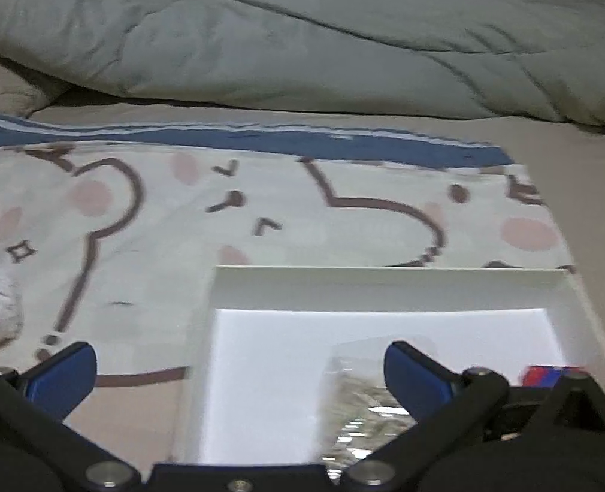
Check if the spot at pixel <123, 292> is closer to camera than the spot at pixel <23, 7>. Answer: yes
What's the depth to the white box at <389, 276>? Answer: 34.9 cm
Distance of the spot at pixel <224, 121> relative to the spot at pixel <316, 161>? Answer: 19.0 cm
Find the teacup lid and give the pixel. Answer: I can't find the teacup lid in this picture.
